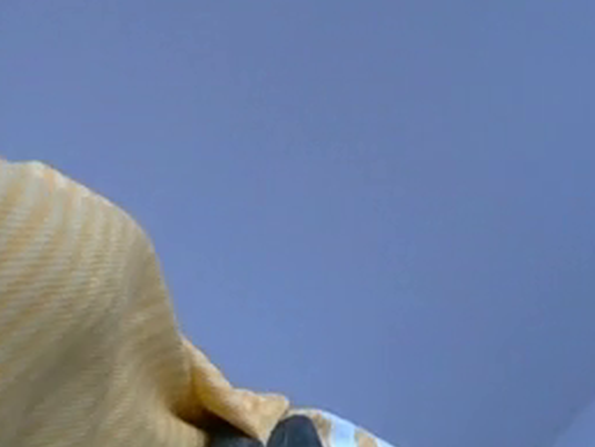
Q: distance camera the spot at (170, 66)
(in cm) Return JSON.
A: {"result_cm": 79.0}
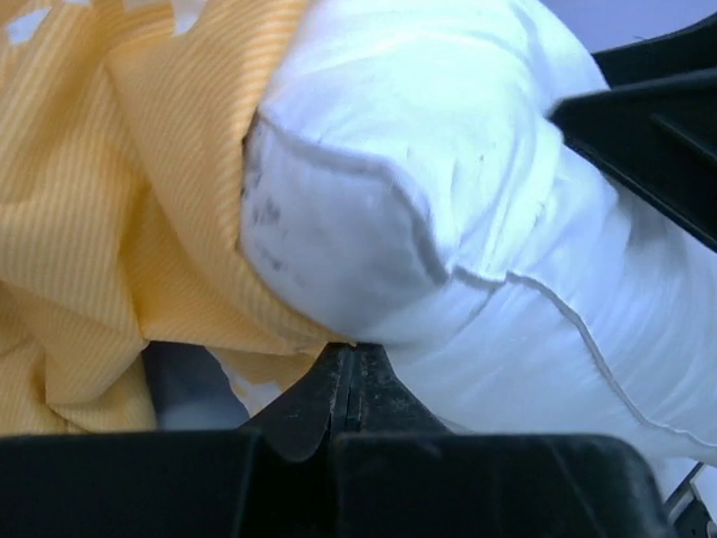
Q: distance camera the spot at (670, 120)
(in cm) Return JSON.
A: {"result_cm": 17.3}
